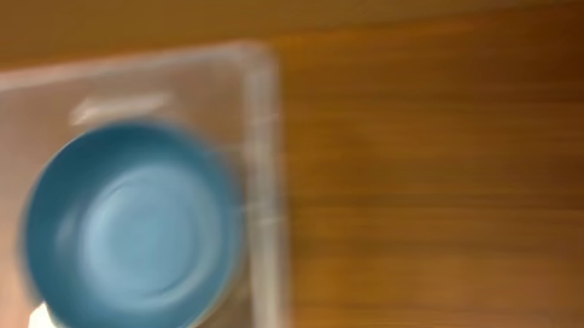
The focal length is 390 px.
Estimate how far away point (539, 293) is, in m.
0.333
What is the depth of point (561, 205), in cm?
35.6
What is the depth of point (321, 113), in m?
0.428
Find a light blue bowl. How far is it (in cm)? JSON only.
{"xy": [134, 226], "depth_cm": 38.2}
